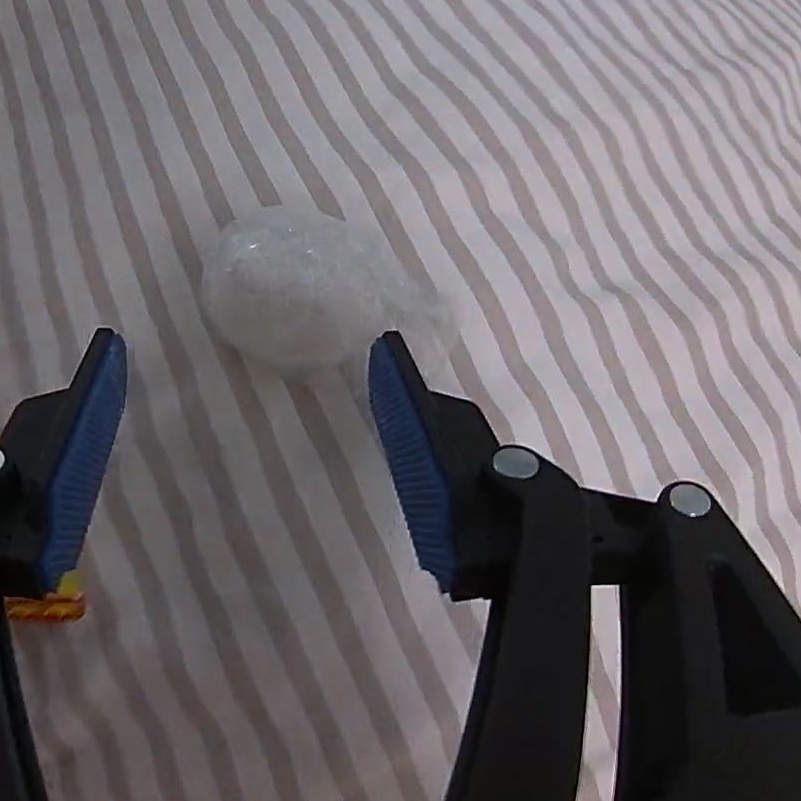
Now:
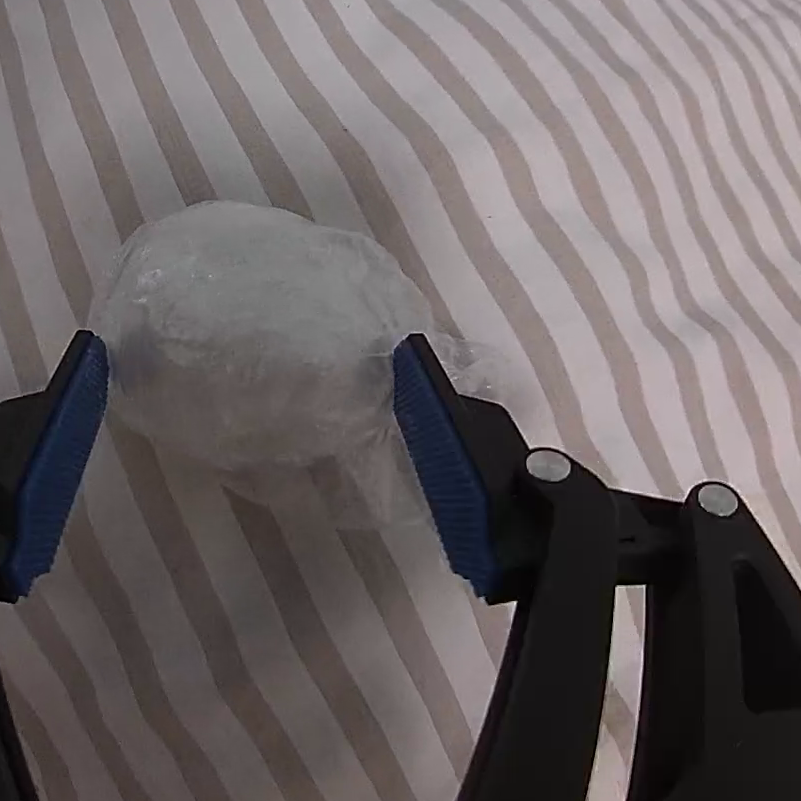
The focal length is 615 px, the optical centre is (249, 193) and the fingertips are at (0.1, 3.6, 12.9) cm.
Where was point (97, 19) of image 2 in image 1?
[198, 87]
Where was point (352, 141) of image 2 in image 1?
[367, 168]
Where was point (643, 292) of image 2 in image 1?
[565, 270]
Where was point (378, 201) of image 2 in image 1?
[383, 206]
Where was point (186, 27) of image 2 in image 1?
[259, 94]
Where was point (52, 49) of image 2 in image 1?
[168, 108]
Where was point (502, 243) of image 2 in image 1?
[463, 234]
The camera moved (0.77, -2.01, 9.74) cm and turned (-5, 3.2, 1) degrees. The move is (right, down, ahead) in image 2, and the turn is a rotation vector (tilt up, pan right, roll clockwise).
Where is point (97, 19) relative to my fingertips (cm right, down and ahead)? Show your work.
Match in image 1: (198, 87)
Lens distortion: too large to triangulate
Estimated depth ≈ 19.6 cm
Right of the camera ≈ -5.1 cm
Down from the camera ≈ -5.8 cm
From the fingertips = (right, down, depth) − fingertips = (-5.1, -5.8, 19.6) − (0.1, 3.6, 12.9) = (-5.2, -9.4, 6.7) cm
Between the fingers? no
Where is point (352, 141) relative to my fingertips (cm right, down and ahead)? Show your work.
Match in image 1: (367, 168)
Lens distortion: small
Corrected for the turn = (367, 168) rotated by (5, -3.2, -1) degrees = (332, 113)
Shift in y = 113 − 141 = -28 px
Pixels from centre = 113 − 193 = -80 px
Depth = (focal length × move down − pixels from centre × move ahead) ÷ shift = (615 × (-2.01) − (-80) × 9.74) ÷ (-28) = (-1236.15 − (-779.2)) ÷ (-28) = -456.95 ÷ (-28) = 16.3 cm
Right of the camera = (x − centre x) × depth ÷ focal length = (352 − 249) × 16.3 ÷ 615 = 2.7 cm
Down from the camera = (y − centre y) × depth ÷ focal length = (141 − 193) × 16.3 ÷ 615 = -1.4 cm
From the fingertips = (right, down, depth) − fingertips = (2.7, -1.4, 16.3) − (0.1, 3.6, 12.9) = (2.6, -5.0, 3.4) cm
Between the fingers? no
